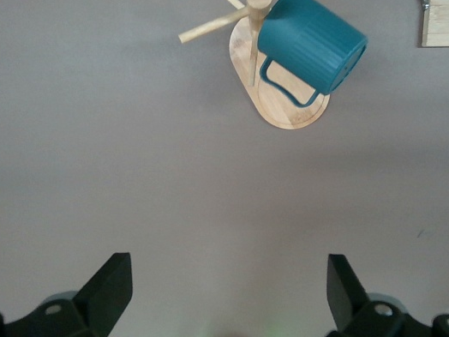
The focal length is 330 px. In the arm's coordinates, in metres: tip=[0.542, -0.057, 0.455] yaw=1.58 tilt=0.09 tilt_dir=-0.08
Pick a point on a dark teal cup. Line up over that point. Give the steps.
Dark teal cup: pixel (312, 37)
Going straight down, the gripper lands at: (246, 137)
Gap right in the image ≈ 0.073 m
Gap up in the image ≈ 0.139 m
Image right, in the arm's axes = (cos(yaw), sin(yaw)) = (cos(1.58), sin(1.58)) = (-0.009, 1.000)
Image up, in the arm's axes = (-sin(yaw), cos(yaw)) = (-1.000, -0.009)
Move = gap right * image right + gap up * image up = 0.073 * (-0.009, 1.000) + 0.139 * (-1.000, -0.009) = (-0.140, 0.072) m
Goal = tip + move = (0.542, -0.057) + (-0.140, 0.072) = (0.402, 0.015) m
Length of the move = sqrt((-0.140)^2 + 0.072^2) = 0.157 m
Lined up before the move (within 0.02 m)? 0.157 >= 0.02, so no
